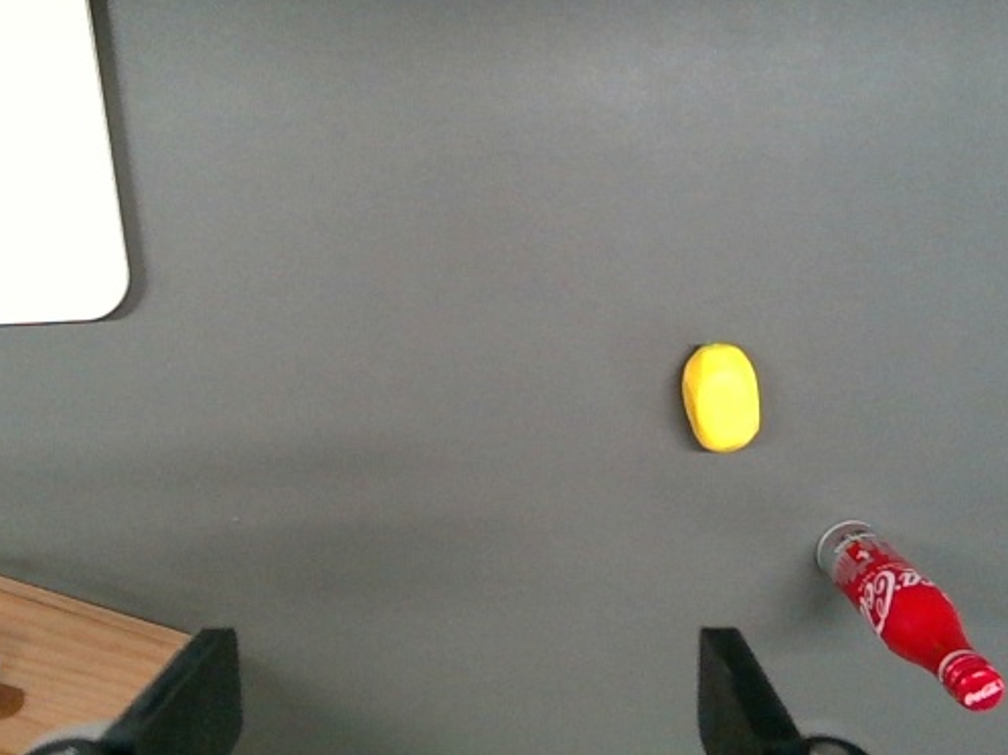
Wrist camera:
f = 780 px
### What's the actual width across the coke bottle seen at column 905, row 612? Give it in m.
~0.049 metres.

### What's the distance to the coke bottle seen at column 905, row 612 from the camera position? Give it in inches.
~19.3 inches.

